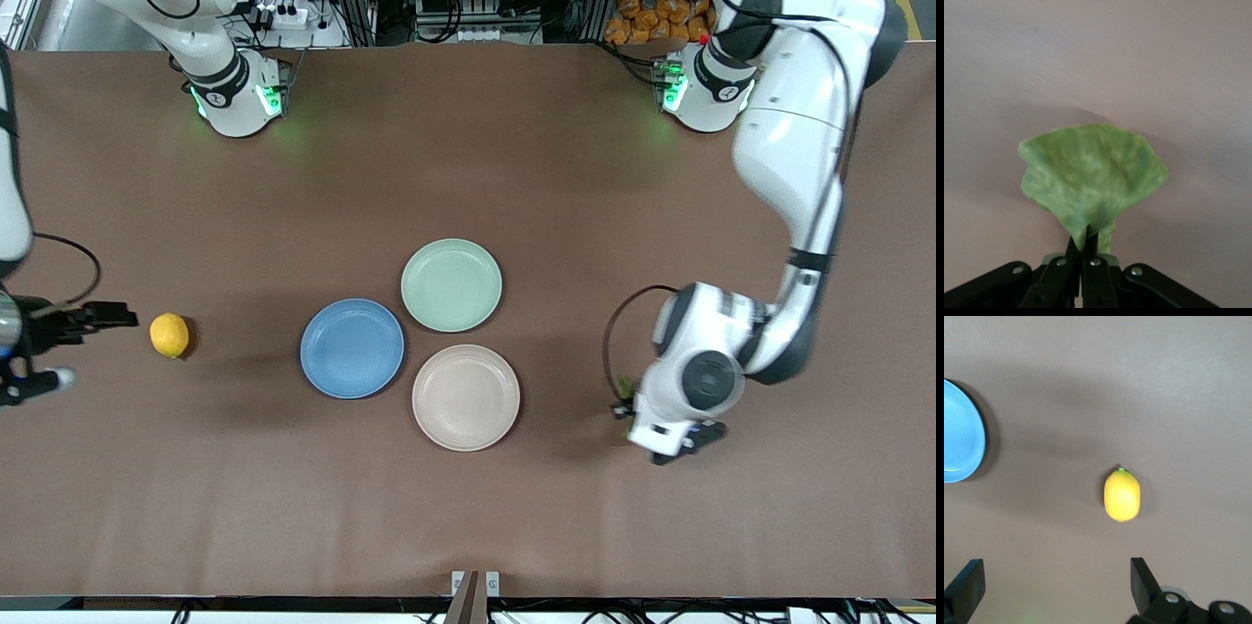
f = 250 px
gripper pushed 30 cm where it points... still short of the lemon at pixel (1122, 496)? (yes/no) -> no
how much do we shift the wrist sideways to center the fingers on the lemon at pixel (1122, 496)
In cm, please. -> 8.8 cm right
